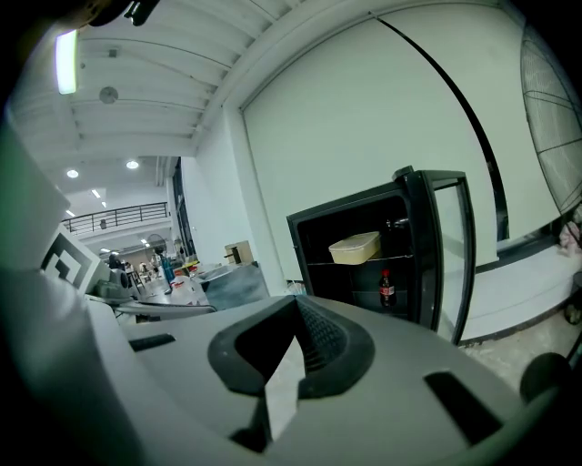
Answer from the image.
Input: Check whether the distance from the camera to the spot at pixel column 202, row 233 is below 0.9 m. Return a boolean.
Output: False
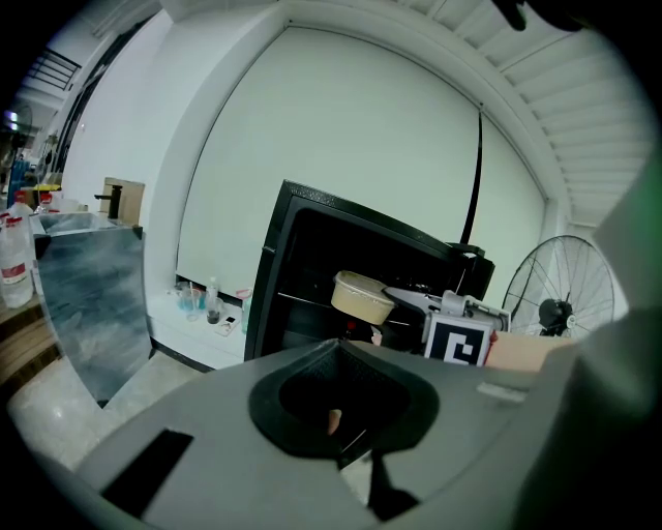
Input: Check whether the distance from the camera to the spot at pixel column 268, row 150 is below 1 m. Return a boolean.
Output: True
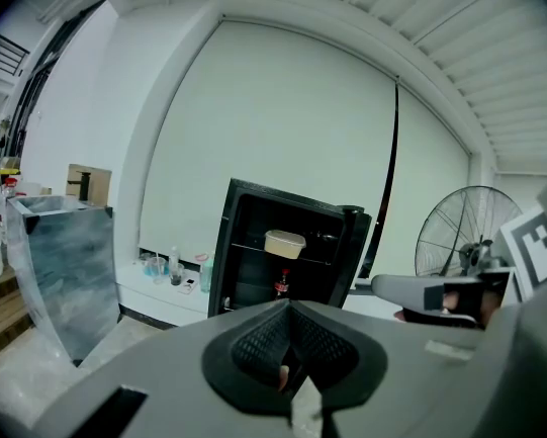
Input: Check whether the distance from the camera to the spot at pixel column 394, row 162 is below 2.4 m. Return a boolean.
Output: True
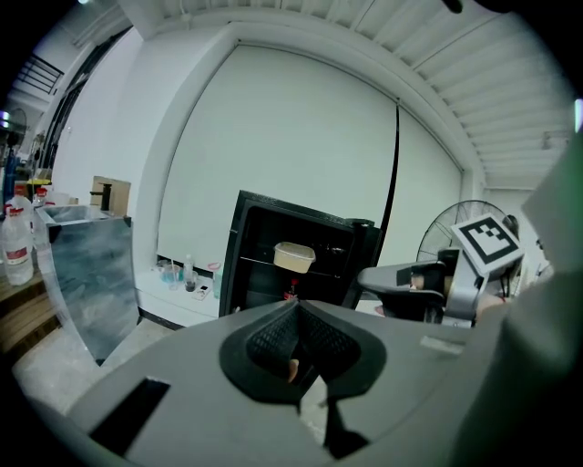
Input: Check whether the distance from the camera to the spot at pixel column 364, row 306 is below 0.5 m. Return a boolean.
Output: False
